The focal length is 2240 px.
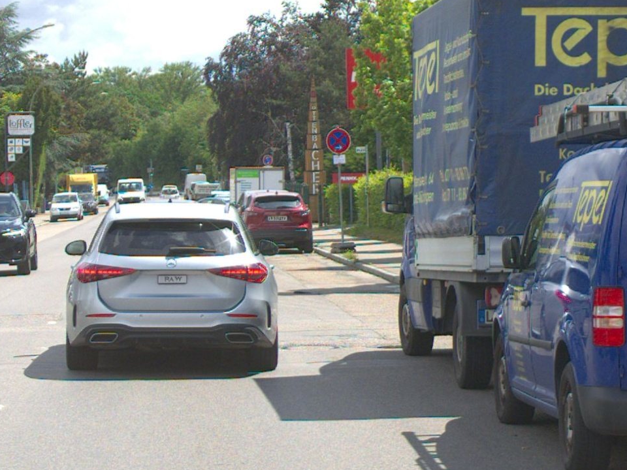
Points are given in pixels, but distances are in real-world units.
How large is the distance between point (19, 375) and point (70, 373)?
434mm

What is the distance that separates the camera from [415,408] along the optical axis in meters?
15.9

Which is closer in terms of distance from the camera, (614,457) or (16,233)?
(614,457)

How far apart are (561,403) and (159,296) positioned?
559 centimetres

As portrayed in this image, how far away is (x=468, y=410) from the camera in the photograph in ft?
51.9

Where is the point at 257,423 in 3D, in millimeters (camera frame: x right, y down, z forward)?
(-368, 1246, 14842)

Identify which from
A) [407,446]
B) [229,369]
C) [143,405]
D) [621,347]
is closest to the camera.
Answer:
[621,347]

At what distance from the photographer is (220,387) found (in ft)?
58.2

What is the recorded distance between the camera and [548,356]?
13299 mm

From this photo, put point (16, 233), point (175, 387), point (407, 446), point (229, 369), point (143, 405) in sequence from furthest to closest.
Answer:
point (16, 233)
point (229, 369)
point (175, 387)
point (143, 405)
point (407, 446)

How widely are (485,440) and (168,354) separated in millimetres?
5077

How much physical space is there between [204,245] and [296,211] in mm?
38916

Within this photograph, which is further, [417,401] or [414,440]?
[417,401]

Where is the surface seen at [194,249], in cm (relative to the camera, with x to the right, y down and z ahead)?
(-95, 11, 1794)

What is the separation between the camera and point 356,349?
22.4m

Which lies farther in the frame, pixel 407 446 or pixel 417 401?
pixel 417 401

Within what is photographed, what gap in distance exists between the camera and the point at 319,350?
21.9m

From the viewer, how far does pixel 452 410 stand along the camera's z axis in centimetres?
1581

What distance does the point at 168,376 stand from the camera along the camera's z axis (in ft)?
61.4

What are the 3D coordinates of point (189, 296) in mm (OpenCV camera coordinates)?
(-991, 493, 17928)

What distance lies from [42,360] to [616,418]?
993 centimetres

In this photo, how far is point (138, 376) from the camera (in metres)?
18.8

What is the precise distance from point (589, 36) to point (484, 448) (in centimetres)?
389
